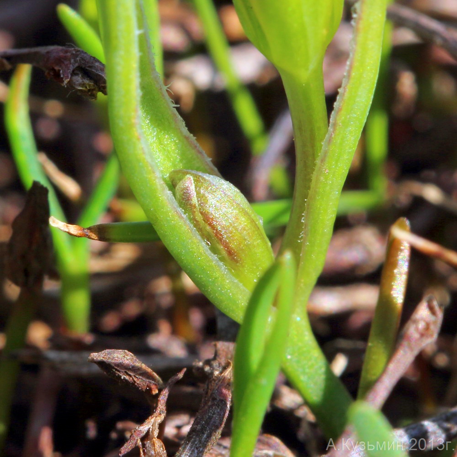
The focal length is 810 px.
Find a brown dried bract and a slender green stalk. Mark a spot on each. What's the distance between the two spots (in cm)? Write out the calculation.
Brown dried bract: pixel (30, 241), depth: about 5.9 cm
Slender green stalk: pixel (30, 173), depth: about 6.4 cm
Offset in the image plane: about 0.5 cm
Depth offset = 6.4 - 5.9 = 0.5 cm
Total distance = sqrt(offset in the image plane^2 + depth offset^2) = sqrt(0.5^2 + 0.5^2) = 0.7 cm
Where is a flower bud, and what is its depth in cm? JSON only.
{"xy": [224, 223], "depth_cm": 4.9}
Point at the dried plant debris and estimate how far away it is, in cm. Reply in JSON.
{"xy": [408, 348], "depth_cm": 5.1}
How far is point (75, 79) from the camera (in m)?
0.050
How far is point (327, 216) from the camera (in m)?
0.049
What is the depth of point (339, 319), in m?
0.078
